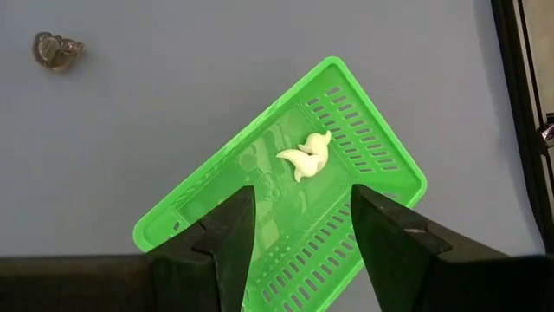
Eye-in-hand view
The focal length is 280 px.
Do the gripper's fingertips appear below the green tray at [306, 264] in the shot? no
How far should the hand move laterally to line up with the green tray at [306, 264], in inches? right by 0.4 inches
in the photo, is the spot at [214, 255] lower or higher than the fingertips lower
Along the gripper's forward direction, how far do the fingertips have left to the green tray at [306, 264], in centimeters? about 6.2 centimeters
